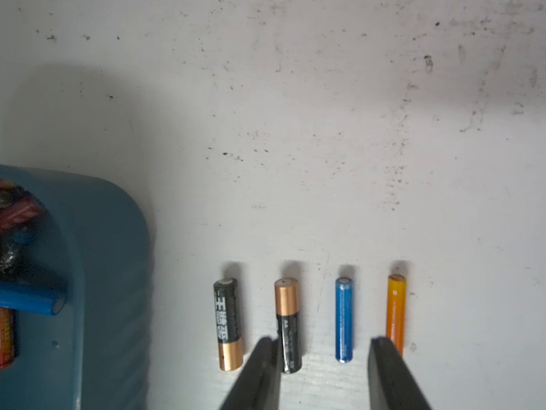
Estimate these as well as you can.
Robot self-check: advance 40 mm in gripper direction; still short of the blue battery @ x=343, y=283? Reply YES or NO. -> YES
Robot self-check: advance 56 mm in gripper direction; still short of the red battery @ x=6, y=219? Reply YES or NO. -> YES
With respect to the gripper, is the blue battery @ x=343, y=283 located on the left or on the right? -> right
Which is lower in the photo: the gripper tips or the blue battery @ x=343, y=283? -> the gripper tips
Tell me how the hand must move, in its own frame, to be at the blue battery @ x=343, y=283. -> 14 mm to the right, 53 mm down, 80 mm forward
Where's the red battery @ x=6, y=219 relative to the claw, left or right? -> left
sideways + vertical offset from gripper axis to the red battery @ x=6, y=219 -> 205 mm to the left, 41 mm down
